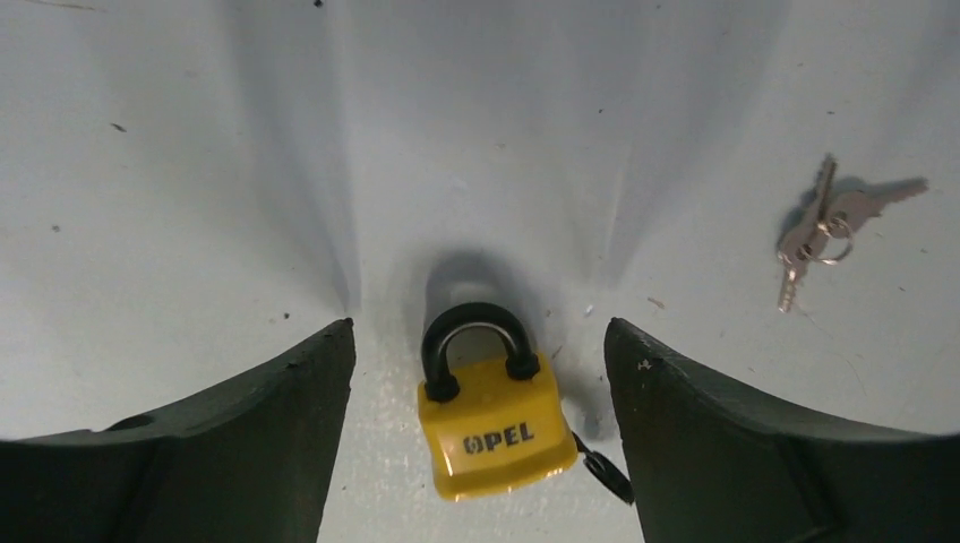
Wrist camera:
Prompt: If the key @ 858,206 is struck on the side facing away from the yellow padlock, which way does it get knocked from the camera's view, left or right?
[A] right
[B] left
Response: [B] left

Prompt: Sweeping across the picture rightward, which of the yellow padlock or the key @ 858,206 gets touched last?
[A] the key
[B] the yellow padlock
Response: [A] the key

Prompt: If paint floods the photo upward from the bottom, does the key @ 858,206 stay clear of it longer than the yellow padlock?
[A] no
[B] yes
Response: [B] yes

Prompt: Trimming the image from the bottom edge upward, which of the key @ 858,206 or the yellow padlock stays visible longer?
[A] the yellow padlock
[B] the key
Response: [B] the key

